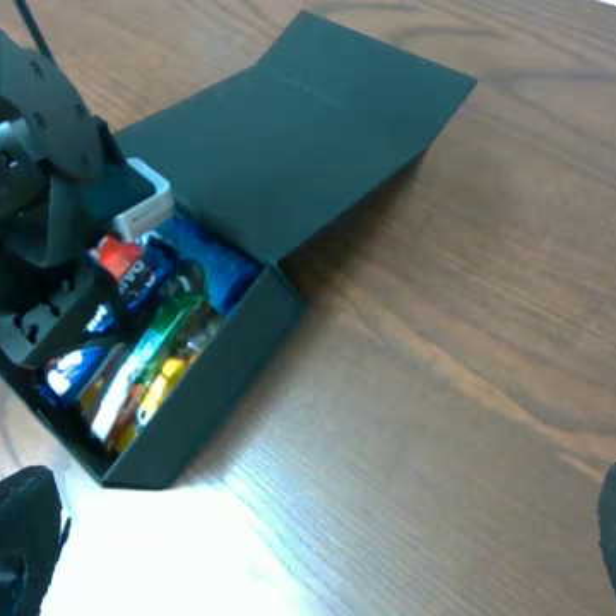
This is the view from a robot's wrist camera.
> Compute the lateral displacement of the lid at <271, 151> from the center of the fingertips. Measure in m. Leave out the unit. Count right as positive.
-0.044
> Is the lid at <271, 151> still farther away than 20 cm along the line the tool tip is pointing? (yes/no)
Yes
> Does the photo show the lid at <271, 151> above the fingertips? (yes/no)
Yes
